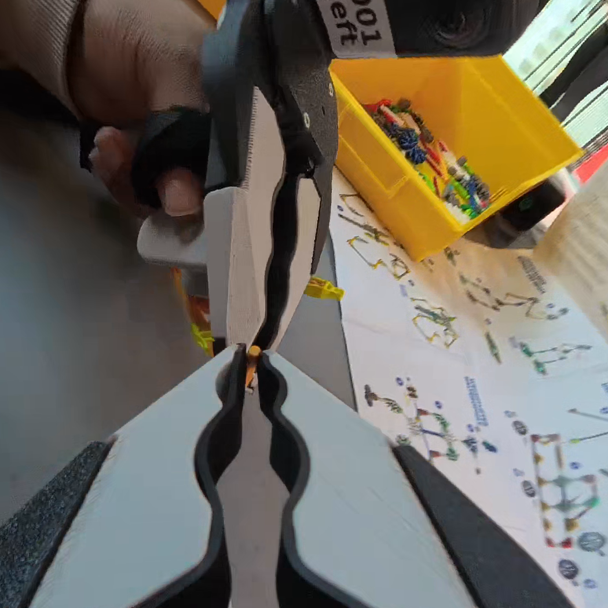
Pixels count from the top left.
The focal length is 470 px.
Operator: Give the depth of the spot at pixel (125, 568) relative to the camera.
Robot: ~0.061 m
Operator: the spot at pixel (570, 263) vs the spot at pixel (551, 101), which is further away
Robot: The spot at pixel (551, 101)
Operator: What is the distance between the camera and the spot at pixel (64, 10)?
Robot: ~0.224 m
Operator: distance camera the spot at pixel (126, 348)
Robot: ~0.219 m
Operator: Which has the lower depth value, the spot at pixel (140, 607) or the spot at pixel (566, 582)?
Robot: The spot at pixel (140, 607)
